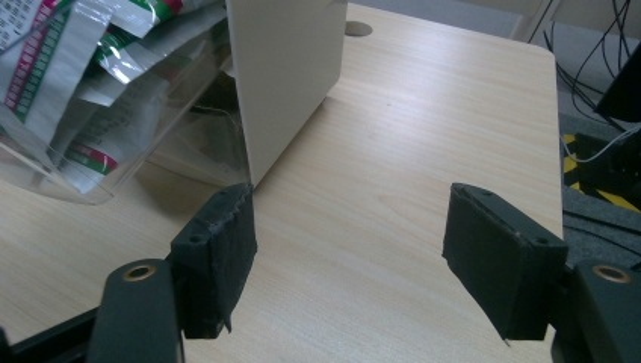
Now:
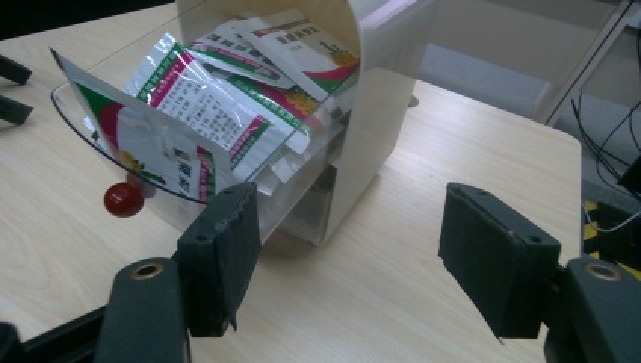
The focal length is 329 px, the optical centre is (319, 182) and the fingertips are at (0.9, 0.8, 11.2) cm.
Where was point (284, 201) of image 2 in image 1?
[150, 123]
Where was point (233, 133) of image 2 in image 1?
[24, 11]
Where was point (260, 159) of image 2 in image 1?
[84, 52]
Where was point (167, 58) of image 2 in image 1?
out of view
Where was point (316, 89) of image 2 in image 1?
out of view
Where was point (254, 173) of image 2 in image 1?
[83, 76]
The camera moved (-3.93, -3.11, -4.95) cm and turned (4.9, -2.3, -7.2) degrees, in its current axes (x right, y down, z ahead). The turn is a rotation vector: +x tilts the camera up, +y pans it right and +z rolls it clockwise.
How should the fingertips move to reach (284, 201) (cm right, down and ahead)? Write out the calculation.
Match in image 1: (150, 123)
Lens distortion: small
Corrected for the turn = (150, 123) rotated by (-4.9, 2.3, 7.2) degrees = (175, 133)
Disparity in x = 175 - 284 = -109 px
Pixels from centre = 175 - 319 = -144 px
Depth = (focal length * move right - pixels from centre * move ahead) / disparity = (329 * (-3.93) - (-144) * (-4.95)) / (-109) = (-1292.97 - 712.8) / (-109) = -2005.77 / (-109) = 18.4 cm
Right of the camera = (x - centre x) * depth / focal length = (284 - 319) * 18.4 / 329 = -2.0 cm
Down from the camera = (y - centre y) * depth / focal length = (201 - 182) * 18.4 / 329 = 1.1 cm
From the fingertips = (right, down, depth) - fingertips = (-2.0, 1.1, 18.4) - (0.9, 0.8, 11.2) = (-2.9, 0.3, 7.2) cm
If I closed now, would that point be between the fingertips? no
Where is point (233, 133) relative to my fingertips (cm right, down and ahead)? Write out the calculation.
Match in image 1: (24, 11)
Lens distortion: small
Corrected for the turn = (24, 11) rotated by (-4.9, 2.3, 7.2) degrees = (79, 18)
Disparity in x = 79 - 233 = -154 px
Pixels from centre = 79 - 319 = -240 px
Depth = (focal length * move right - pixels from centre * move ahead) / disparity = (329 * (-3.93) - (-240) * (-4.95)) / (-154) = (-1292.97 - 1188) / (-154) = -2480.97 / (-154) = 16.1 cm
Right of the camera = (x - centre x) * depth / focal length = (233 - 319) * 16.1 / 329 = -4.2 cm
Down from the camera = (y - centre y) * depth / focal length = (133 - 182) * 16.1 / 329 = -2.4 cm
From the fingertips = (right, down, depth) - fingertips = (-4.2, -2.4, 16.1) - (0.9, 0.8, 11.2) = (-5.1, -3.2, 4.9) cm
If I closed now, would that point be between the fingertips? no
